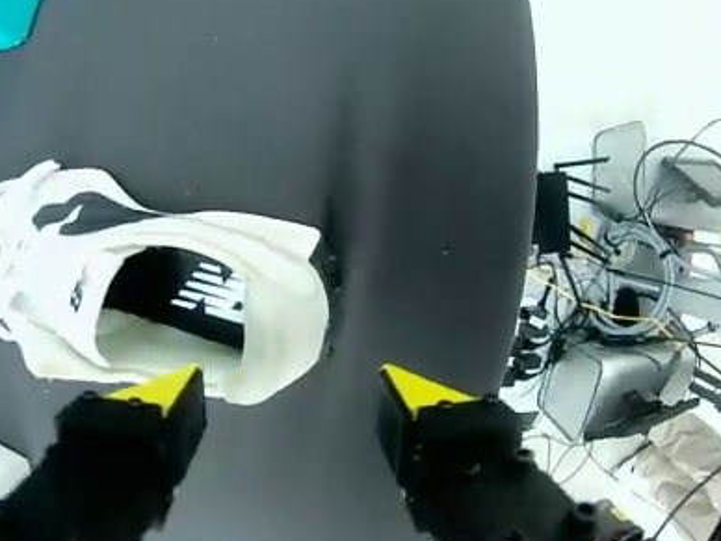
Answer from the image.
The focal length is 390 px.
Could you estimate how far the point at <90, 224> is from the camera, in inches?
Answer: 6.4
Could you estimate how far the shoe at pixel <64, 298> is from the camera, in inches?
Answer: 5.4
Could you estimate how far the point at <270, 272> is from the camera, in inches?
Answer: 6.1
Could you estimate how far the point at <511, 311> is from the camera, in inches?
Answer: 10.1
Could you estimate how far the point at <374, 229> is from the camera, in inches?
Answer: 9.5
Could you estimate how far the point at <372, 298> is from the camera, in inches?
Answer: 9.7
